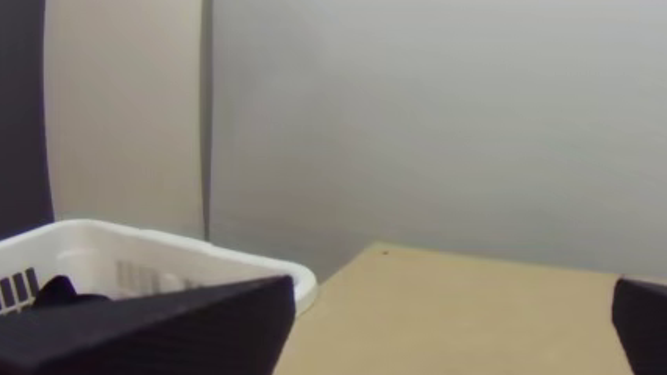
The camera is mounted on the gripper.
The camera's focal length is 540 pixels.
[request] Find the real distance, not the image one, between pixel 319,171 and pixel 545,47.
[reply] About 363 millimeters.
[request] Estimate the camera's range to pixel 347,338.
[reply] Approximately 351 millimeters.
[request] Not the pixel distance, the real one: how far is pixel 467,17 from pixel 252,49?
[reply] That's roughly 334 millimeters.
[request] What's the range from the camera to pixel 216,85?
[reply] Roughly 845 millimeters.
